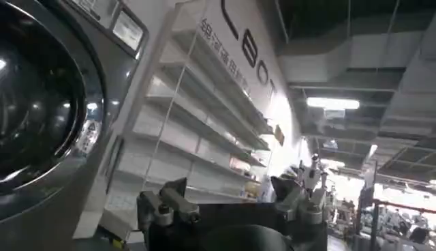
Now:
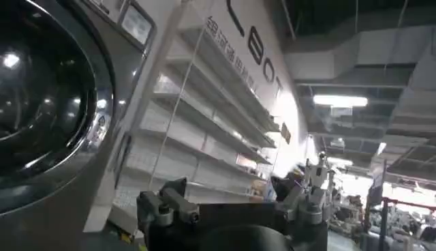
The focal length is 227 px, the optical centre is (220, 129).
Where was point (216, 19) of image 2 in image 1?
[210, 22]
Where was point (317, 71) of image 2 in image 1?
[311, 74]
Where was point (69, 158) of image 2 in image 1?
[59, 165]
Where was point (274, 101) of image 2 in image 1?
[267, 103]
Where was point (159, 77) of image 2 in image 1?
[151, 80]
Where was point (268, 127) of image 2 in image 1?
[261, 129]
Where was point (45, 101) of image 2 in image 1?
[33, 106]
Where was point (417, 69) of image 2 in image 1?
[407, 74]
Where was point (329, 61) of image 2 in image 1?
[322, 64]
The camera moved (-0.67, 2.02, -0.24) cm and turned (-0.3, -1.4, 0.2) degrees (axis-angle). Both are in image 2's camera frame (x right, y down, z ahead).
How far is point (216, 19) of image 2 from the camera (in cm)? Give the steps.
Same point in image 1: (210, 22)
Lens distortion: small
Corrected for the turn = (210, 22) rotated by (0.3, 1.4, -0.2) degrees = (215, 21)
Parallax in y = 21 - 19 = 2 px, too small to triangulate
Depth by eye ≈ 248.3 cm
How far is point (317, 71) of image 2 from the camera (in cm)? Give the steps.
Same point in image 1: (311, 74)
Lens distortion: small
Corrected for the turn = (311, 74) rotated by (0.3, 1.4, -0.2) degrees = (317, 72)
Parallax in y = 72 - 71 = 1 px, too small to triangulate
Depth by eye ≈ 456.9 cm
